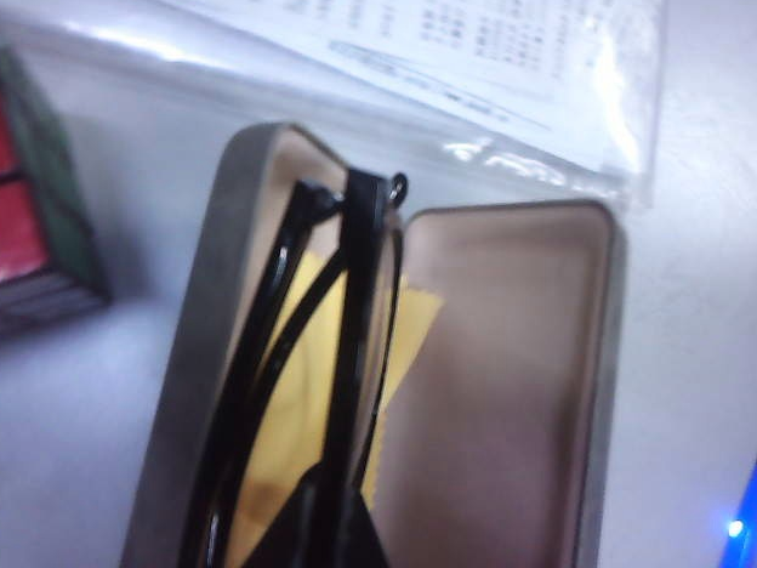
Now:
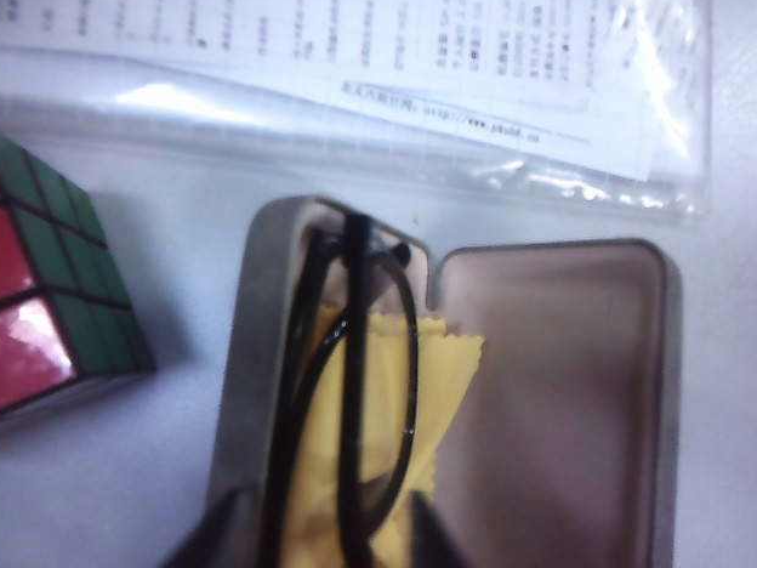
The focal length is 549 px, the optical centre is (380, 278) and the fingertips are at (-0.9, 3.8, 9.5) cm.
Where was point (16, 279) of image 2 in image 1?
[1, 160]
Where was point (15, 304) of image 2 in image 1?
out of view
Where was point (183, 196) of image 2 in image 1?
[157, 130]
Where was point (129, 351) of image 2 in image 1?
[90, 269]
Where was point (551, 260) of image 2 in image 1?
[510, 221]
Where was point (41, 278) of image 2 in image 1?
[24, 164]
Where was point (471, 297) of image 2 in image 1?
[432, 258]
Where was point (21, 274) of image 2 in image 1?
[5, 156]
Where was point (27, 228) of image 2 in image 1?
[14, 115]
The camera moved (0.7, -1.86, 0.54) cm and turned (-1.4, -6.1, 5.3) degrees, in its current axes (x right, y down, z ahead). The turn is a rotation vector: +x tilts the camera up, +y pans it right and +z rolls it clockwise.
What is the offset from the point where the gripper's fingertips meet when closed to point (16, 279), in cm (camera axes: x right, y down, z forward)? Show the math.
In image 1: (1, 160)
Lens distortion: small
Without the rotation = (1, 160) rotated by (1.4, 6.1, -5.3) degrees = (71, 185)
Parallax in y = 185 - 279 = -94 px
Pixels from centre = 185 - 278 = -93 px
Depth = (focal length × move down - pixels from centre × move ahead) / parallax = (549 × (-1.86) - (-93) × 0.54) / (-94) = (-1021.14 - (-50.22)) / (-94) = -970.92 / (-94) = 10.3 cm
Right of the camera = (x - centre x) × depth / focal length = (16 - 380) × 10.3 / 549 = -6.8 cm
Down from the camera = (y - centre y) × depth / focal length = (279 - 278) × 10.3 / 549 = 0.0 cm
From the fingertips = (right, down, depth) - fingertips = (-6.8, 0.0, 10.3) - (-0.9, 3.8, 9.5) = (-5.9, -3.8, 0.8) cm
Would the fingertips close on that exact spot? no
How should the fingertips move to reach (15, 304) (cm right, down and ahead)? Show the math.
In image 1: out of view, so can't triangulate
Depth by eye ≈ 10.4 cm
Right of the camera = (x - centre x) × depth / focal length = (15 - 380) × 10.4 / 549 = -6.9 cm
Down from the camera = (y - centre y) × depth / focal length = (304 - 278) × 10.4 / 549 = 0.5 cm
From the fingertips = (right, down, depth) - fingertips = (-6.9, 0.5, 10.4) - (-0.9, 3.8, 9.5) = (-6.0, -3.3, 0.9) cm
Would the fingertips close on that exact spot? no
